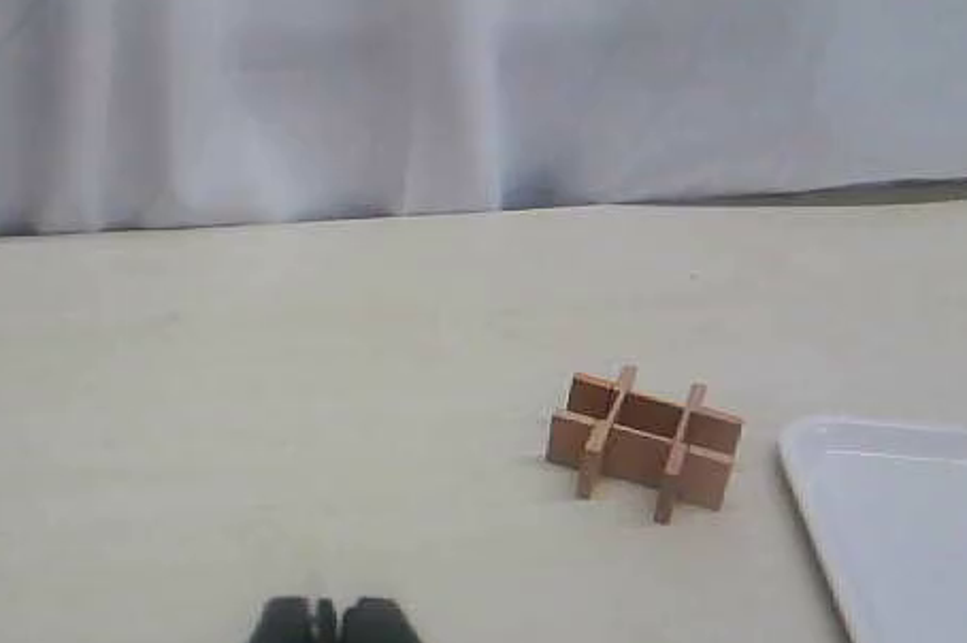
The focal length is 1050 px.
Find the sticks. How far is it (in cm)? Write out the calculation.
Pixel: (640, 456)
Endpoints: (553, 414), (732, 468)
Size in pixels = sqrt((732 - 553)^2 + (468 - 414)^2) = 187 px
Actual size: about 7.6 cm
Distance = focal length * actual size / size in pixels = 1050 * 7.6 / 187 = 42.7 cm
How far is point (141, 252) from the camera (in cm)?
62.2
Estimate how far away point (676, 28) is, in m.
0.629
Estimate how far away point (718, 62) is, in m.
0.646
